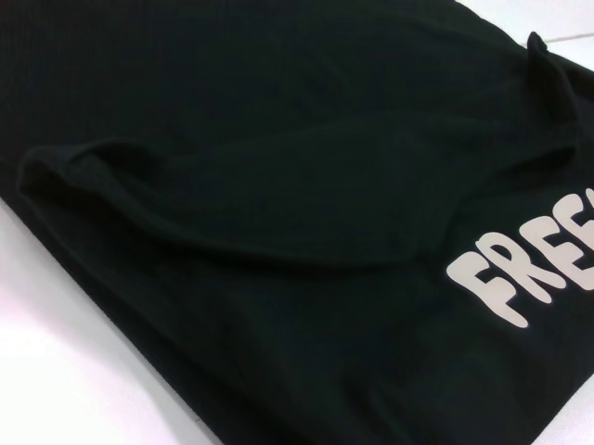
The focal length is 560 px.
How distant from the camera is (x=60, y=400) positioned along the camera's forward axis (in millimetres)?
202

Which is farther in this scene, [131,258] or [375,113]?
[375,113]

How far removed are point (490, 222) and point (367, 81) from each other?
0.147 metres

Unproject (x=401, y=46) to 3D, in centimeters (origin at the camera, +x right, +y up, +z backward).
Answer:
(9.2, 14.9, -47.2)

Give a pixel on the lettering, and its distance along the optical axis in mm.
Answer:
(520, 278), 315 mm

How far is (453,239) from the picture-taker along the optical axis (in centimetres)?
32.4

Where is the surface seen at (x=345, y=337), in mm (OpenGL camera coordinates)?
(25, -50, -254)

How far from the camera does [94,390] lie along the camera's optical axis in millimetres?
207

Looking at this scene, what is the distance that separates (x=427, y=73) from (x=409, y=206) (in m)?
0.171

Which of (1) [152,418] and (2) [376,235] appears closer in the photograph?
(1) [152,418]

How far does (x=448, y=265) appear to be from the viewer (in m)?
0.307

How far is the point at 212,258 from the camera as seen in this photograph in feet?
0.857

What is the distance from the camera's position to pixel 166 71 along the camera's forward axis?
1.182 feet

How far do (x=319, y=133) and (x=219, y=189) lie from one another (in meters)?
0.091

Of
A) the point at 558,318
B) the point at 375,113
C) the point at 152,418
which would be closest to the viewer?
the point at 152,418

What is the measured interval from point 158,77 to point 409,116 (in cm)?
17.1

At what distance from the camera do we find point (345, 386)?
0.233m

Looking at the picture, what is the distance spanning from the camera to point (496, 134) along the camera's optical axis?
413 mm
